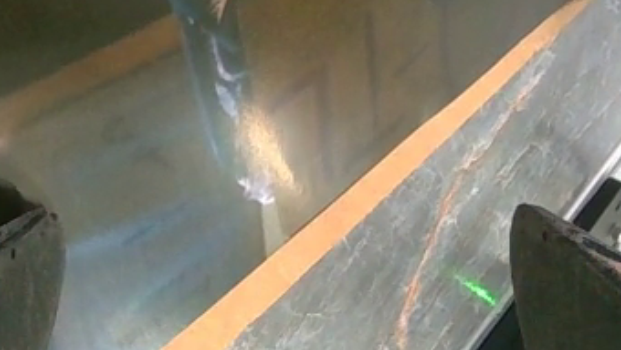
Q1. Measure how much further back pixel <212, 73> is relative to pixel <46, 97>. Use a full sentence.
A1. Measured from the camera, pixel <212, 73> sits behind pixel <46, 97> by 1.2 in.

Q2. Measure how much further back pixel <590, 217> is relative to pixel <112, 141>. Use a full sentence.
A2. Measured from the camera, pixel <590, 217> sits behind pixel <112, 141> by 10.6 in.

Q3. Measure how much further back pixel <410, 343> is relative to pixel <304, 130>. Use a full sentence.
A3. Measured from the camera, pixel <410, 343> sits behind pixel <304, 130> by 4.6 in.

Q4. What is the depth value of pixel <28, 137>? Use a full sentence.
A4. Pixel <28, 137> appears at a camera distance of 5.5 in.

